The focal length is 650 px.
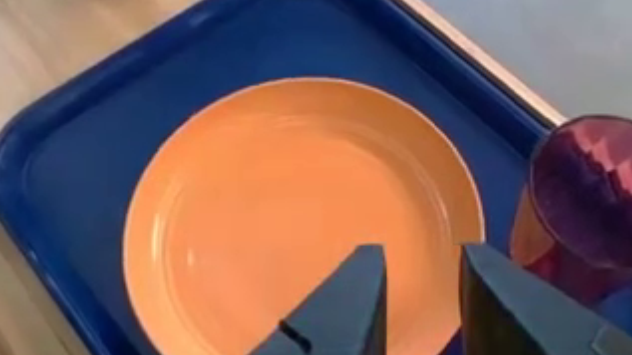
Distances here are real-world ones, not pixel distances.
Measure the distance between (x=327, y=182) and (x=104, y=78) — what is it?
0.684ft

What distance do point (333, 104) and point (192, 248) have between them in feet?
0.507

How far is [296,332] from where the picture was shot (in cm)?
7.3

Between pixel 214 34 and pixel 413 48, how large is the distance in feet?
0.585

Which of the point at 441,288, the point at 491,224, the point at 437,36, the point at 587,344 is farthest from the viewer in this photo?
the point at 437,36

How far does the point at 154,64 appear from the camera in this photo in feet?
1.866

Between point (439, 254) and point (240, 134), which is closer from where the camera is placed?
point (439, 254)

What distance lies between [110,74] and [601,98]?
4.566 feet

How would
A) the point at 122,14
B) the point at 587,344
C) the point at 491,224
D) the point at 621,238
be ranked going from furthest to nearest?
the point at 122,14 → the point at 491,224 → the point at 621,238 → the point at 587,344

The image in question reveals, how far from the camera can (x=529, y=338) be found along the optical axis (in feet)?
0.237

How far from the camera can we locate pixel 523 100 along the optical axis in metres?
0.517

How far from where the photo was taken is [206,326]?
0.447m

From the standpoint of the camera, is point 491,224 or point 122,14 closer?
point 491,224

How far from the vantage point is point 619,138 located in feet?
1.092

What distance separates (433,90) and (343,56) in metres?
0.085

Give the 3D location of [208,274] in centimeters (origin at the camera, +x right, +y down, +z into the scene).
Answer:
(-7.5, 6.8, 47.1)

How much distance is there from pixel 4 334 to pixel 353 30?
14.31 inches

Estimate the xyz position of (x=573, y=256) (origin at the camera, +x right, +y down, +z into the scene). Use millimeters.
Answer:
(128, 39, 313)

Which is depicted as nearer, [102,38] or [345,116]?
[345,116]

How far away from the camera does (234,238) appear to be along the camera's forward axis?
48.4cm

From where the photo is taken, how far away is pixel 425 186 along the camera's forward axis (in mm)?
485

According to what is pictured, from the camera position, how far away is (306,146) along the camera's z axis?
1.686ft

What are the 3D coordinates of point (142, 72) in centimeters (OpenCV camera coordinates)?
(-14.7, -9.0, 56.6)
